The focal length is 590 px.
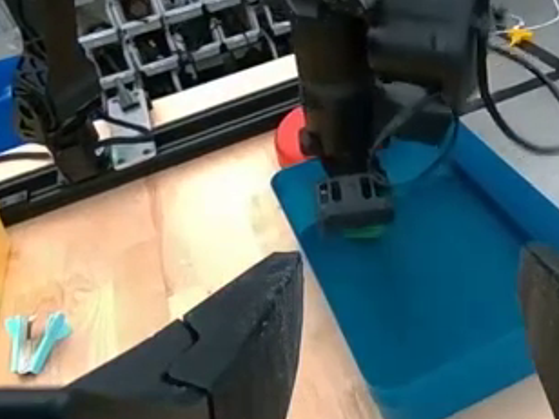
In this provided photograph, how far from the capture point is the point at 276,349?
85mm

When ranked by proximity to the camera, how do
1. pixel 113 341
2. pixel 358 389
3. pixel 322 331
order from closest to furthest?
pixel 358 389
pixel 322 331
pixel 113 341

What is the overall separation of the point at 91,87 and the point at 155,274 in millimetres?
220

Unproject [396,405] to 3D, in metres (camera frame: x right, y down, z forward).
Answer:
(0.073, 0.120, 0.365)

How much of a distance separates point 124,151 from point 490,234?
1.462 ft

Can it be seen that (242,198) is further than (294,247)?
Yes

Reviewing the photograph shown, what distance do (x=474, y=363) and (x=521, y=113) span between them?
75.04 inches

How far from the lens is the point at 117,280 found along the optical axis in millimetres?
592

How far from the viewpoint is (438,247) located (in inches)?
20.14

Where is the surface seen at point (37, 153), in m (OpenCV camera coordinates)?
(-0.309, -0.074, 0.799)

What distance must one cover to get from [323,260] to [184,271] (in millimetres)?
136

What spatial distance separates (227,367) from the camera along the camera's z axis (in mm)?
65

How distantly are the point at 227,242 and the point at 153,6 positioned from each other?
1961 millimetres

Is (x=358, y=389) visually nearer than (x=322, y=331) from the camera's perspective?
Yes

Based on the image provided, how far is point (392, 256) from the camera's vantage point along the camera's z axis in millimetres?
519

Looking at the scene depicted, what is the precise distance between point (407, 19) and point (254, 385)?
1.012 feet

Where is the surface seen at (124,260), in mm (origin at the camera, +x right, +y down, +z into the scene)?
(-151, 49, 613)

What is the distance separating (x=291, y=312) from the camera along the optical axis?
0.305 ft

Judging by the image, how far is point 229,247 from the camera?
0.586m

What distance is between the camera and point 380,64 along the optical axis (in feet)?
1.178

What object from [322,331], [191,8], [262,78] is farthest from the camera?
[191,8]

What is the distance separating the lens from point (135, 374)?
0.064 metres

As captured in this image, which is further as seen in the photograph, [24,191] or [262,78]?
[262,78]
